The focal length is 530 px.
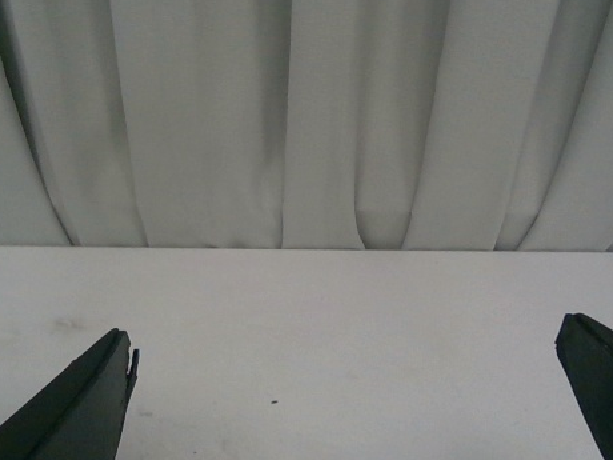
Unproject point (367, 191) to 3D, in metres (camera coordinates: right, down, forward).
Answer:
(0.060, -0.039, 0.533)

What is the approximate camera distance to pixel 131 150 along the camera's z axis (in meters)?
0.478

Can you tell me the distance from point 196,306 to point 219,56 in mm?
231

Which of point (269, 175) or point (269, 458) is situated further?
point (269, 175)

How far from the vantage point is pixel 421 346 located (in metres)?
0.472

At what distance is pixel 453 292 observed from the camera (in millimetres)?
534

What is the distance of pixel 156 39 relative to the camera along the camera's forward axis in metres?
0.413

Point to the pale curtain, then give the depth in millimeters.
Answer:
[280, 59], 449 millimeters

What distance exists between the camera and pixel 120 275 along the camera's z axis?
0.542 m

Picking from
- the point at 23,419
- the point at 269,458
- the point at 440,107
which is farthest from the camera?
the point at 440,107

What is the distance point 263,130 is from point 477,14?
0.202 meters

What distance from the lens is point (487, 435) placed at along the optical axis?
1.299 ft

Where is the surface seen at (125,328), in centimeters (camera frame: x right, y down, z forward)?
(-16.4, 9.0, 47.7)

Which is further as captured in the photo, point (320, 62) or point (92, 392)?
point (320, 62)

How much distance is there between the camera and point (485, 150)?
19.30 inches

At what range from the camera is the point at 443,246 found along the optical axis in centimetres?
58.5

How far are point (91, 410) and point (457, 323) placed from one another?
454 mm

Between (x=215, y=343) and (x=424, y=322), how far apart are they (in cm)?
19.2
